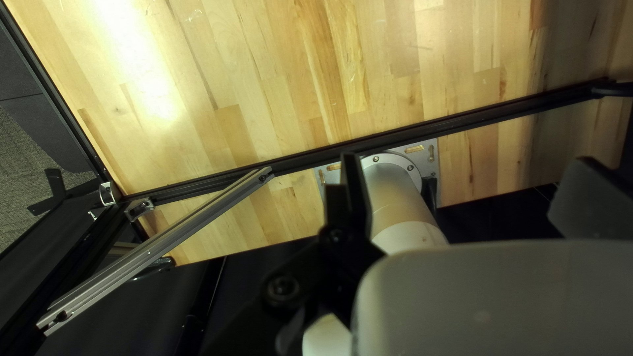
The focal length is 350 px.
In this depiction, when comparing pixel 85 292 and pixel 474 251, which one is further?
pixel 85 292

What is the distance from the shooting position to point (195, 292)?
2.816ft

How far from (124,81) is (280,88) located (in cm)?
20.0

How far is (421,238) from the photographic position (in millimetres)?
356

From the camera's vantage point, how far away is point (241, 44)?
1.431 feet

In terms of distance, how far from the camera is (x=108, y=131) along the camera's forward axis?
48.4 cm

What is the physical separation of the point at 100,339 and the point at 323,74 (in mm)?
676

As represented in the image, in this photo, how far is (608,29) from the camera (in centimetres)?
44.8

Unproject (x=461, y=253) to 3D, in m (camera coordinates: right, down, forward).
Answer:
(0.032, 0.017, 0.076)

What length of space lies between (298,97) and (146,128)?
0.21 m

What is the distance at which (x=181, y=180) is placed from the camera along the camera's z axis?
527 millimetres

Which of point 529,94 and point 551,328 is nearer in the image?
point 551,328

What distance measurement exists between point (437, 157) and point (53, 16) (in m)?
0.53

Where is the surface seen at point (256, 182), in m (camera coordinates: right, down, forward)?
(-0.080, 0.009, 0.488)

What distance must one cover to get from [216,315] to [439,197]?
0.59 metres

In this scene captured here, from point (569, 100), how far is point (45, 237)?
755 mm

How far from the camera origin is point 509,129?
505mm

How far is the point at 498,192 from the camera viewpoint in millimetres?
560

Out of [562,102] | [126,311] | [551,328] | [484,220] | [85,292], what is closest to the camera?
[551,328]

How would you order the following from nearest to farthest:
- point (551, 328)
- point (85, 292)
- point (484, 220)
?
point (551, 328)
point (85, 292)
point (484, 220)

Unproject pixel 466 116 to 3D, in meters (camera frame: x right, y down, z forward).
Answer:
(0.216, -0.083, 0.493)

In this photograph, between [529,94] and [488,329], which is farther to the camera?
[529,94]

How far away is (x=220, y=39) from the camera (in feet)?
1.42
